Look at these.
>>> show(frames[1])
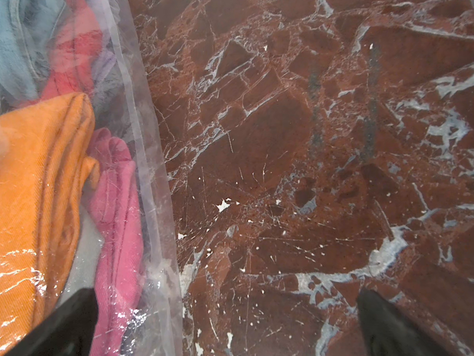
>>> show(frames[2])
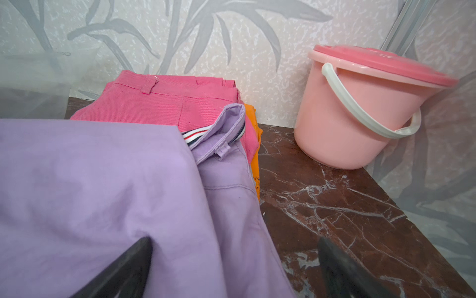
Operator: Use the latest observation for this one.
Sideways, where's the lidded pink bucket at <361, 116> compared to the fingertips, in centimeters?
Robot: Right by 19.3 cm.
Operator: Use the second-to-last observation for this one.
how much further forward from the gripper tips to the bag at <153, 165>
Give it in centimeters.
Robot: Approx. 19.0 cm.
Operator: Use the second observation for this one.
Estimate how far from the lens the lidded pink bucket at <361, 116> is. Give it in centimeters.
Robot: Approx. 25.3 cm.
